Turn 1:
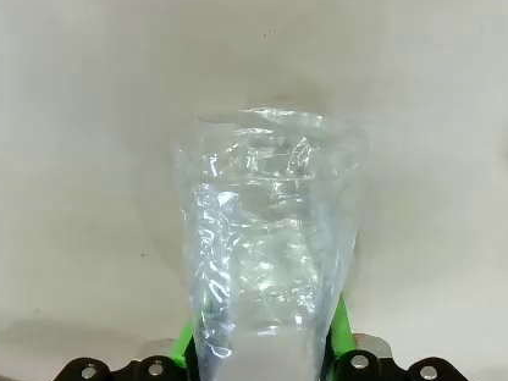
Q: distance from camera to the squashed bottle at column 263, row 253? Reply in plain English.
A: The squashed bottle at column 263, row 253 sits about 125 mm away.
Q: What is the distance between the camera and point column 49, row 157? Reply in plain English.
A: Maybe 164 mm.
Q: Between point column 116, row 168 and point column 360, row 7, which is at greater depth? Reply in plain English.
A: It's point column 116, row 168.
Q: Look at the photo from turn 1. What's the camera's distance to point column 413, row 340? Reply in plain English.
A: About 202 mm from the camera.
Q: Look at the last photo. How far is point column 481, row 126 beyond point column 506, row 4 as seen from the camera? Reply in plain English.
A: I'd say 22 mm.
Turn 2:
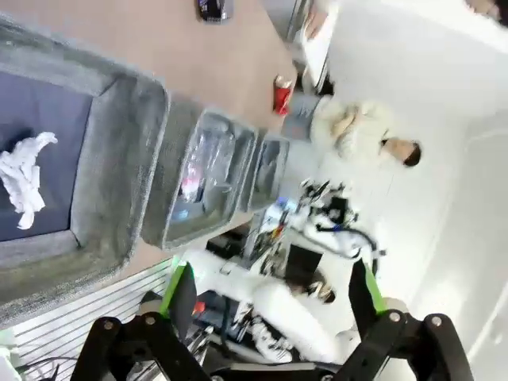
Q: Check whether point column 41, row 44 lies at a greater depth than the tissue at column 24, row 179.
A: No.
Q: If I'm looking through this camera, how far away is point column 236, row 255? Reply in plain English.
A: I'd say 2176 mm.
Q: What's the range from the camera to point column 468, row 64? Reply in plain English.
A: It's about 1777 mm away.
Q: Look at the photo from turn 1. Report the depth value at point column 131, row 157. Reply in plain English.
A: That's 163 mm.
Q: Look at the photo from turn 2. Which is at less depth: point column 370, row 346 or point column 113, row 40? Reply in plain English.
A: Point column 370, row 346, it seems.
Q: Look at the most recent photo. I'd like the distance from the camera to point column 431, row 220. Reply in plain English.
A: Its depth is about 3290 mm.
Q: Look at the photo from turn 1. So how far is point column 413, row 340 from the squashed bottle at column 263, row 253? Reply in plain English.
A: It's about 122 mm.
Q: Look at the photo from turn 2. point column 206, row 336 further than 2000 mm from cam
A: No.
